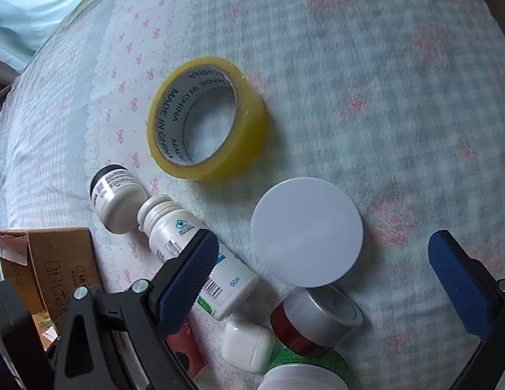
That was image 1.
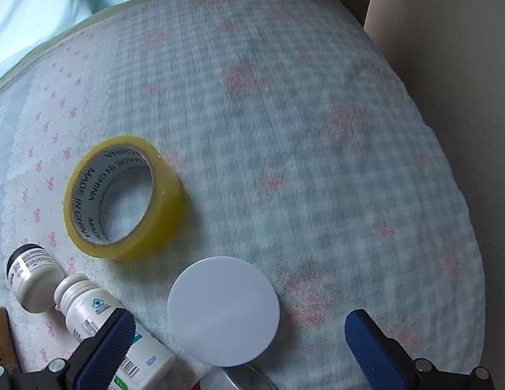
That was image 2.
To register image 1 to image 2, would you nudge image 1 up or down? Down.
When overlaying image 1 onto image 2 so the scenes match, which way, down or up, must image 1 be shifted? Down.
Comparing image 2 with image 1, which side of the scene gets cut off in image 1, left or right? Right.
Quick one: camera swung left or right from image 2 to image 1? Left.
